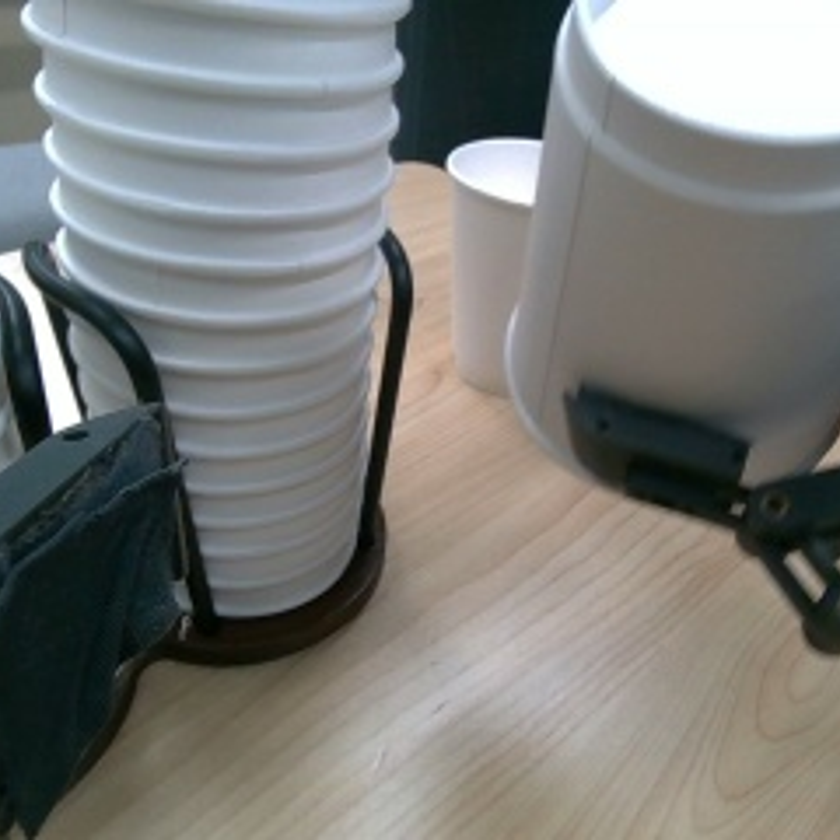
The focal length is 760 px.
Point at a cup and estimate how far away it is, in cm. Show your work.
Position in the image: (491, 166)
Edges: (466, 379), (496, 143)
Size in the image = √((496 − 466)² + (379 − 143)²) = 238 px
Physical size ≈ 11.9 cm
Depth = focal length × physical size / size in the image = 760 × 11.9 / 238 = 38.0 cm
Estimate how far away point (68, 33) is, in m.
0.155
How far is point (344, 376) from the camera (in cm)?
22.2
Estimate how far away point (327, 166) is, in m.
0.177
